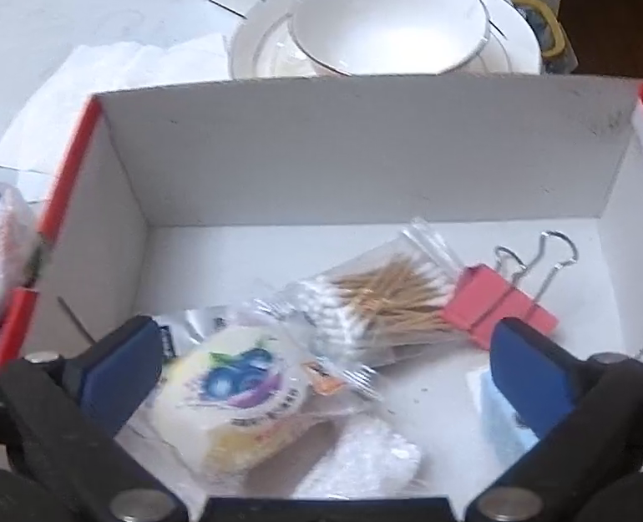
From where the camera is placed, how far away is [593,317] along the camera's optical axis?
31.7cm

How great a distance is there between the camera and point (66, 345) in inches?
10.18

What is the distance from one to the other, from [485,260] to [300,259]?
0.105m

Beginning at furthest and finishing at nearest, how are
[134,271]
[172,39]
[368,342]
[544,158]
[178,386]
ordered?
1. [172,39]
2. [134,271]
3. [544,158]
4. [368,342]
5. [178,386]

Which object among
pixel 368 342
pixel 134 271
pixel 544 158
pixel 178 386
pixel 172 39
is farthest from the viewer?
pixel 172 39

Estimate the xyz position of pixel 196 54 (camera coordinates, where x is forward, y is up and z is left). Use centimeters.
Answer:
(46.7, 16.2, 10.0)

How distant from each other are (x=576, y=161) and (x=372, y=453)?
18.4 centimetres

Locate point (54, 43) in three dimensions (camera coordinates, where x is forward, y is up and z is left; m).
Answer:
(0.504, 0.191, 0.245)

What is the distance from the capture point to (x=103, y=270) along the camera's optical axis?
30.2 cm

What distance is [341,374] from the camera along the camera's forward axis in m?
0.273

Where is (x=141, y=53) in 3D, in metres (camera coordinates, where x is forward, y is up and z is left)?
(0.470, 0.165, 0.147)

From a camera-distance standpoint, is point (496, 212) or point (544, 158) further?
point (496, 212)

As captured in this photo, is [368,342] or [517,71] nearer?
[368,342]

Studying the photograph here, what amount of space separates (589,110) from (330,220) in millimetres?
158

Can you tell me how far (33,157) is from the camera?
1.376 feet

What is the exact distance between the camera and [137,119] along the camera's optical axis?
0.989 feet

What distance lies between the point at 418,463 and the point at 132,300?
18.1cm

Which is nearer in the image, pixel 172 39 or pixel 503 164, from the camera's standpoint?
pixel 503 164

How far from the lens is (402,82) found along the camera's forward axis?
278 millimetres

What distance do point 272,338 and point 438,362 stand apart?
9.4cm

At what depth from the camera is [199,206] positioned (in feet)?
1.164

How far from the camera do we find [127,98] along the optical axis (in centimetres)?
29.0

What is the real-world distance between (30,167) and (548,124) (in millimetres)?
348
